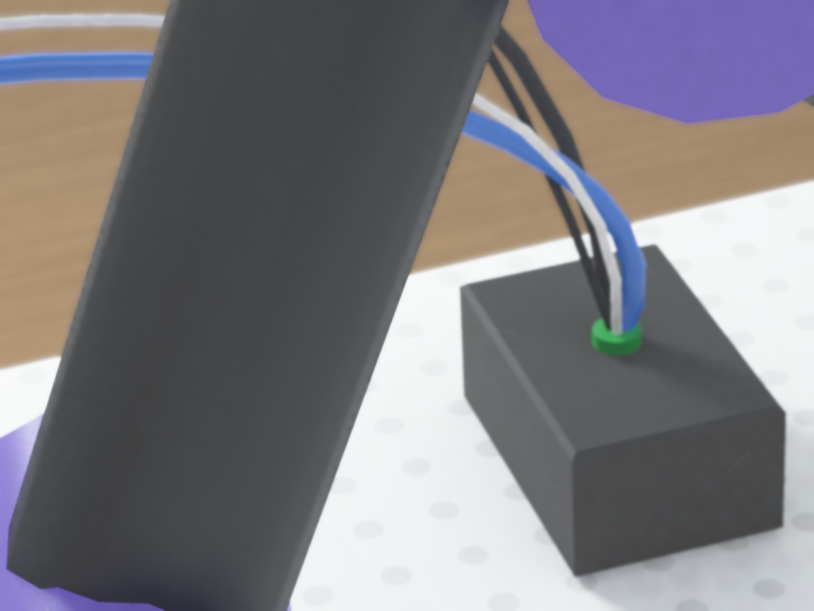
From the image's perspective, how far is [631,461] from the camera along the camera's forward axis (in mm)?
937

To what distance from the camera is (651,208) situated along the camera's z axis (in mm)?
2363

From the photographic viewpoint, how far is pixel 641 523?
95.1 cm

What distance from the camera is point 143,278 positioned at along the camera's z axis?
2.110 feet

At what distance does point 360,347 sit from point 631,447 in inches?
11.49

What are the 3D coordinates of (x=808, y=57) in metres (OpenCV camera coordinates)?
(0.081, -0.050, 0.623)

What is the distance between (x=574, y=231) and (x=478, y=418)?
94mm

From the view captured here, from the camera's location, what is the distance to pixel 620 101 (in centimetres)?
62.2

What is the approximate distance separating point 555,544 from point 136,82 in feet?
5.405

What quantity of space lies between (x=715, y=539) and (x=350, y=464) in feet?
0.417

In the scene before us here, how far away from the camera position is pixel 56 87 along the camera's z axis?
8.430 feet

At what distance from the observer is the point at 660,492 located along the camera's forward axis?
94.7 centimetres

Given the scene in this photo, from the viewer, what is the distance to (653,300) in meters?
1.000

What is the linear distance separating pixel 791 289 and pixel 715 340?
0.119 m

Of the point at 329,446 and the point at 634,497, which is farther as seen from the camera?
the point at 634,497

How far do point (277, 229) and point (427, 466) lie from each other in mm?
390

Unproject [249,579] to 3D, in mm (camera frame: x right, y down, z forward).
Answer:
(-35, 60, 677)

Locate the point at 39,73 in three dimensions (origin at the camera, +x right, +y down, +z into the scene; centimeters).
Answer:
(-10.4, -6.5, 86.8)

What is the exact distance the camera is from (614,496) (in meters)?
0.942

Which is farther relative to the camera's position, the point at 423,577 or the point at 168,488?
the point at 423,577

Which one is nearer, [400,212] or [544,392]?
[400,212]
